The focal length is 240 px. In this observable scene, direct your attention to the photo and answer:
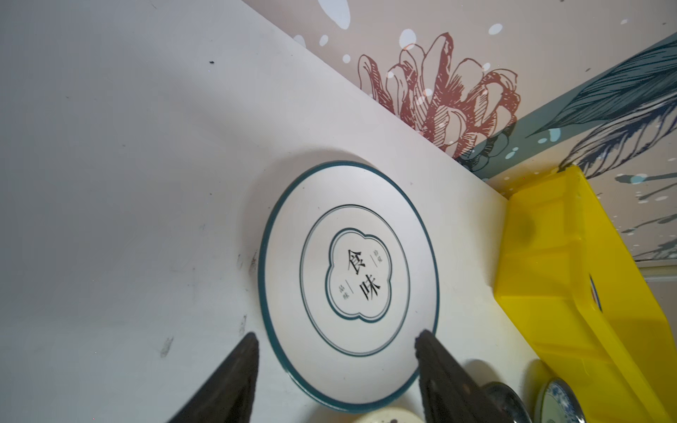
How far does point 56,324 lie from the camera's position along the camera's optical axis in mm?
112

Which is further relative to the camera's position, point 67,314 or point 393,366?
point 393,366

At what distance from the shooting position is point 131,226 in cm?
13.6

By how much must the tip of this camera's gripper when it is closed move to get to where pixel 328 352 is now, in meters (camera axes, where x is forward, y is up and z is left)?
(0.085, -0.052, 0.005)

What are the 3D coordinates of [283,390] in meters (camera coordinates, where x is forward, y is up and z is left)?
(0.157, -0.114, 0.035)

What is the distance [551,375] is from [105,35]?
0.601m

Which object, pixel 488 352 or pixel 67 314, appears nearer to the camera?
pixel 67 314

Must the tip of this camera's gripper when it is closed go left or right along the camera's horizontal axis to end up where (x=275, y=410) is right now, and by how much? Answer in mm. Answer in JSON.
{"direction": "left", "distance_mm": 38}

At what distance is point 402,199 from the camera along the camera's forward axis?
0.811 feet

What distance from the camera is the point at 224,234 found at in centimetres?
16.2

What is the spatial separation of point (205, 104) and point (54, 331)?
14.7 centimetres

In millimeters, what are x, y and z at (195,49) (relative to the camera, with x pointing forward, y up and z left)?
(187, 115, 111)

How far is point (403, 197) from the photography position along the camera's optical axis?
248 millimetres

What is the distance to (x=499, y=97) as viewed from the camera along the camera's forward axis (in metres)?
0.296

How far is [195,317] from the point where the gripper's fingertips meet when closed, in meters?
0.096

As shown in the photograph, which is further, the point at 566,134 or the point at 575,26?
the point at 566,134

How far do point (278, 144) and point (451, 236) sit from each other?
0.779 feet

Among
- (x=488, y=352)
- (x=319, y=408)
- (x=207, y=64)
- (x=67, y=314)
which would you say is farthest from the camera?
(x=488, y=352)

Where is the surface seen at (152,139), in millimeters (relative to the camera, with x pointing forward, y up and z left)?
(154, 40, 119)

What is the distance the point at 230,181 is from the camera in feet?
0.569

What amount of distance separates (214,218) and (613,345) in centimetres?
40.2

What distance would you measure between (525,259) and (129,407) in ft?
1.336

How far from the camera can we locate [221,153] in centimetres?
17.5

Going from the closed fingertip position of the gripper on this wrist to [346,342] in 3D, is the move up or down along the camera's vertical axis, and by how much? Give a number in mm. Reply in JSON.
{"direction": "down", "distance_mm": 50}

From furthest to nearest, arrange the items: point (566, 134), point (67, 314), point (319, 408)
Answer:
1. point (566, 134)
2. point (319, 408)
3. point (67, 314)

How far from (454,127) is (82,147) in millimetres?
381

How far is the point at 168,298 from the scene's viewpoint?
5.37 inches
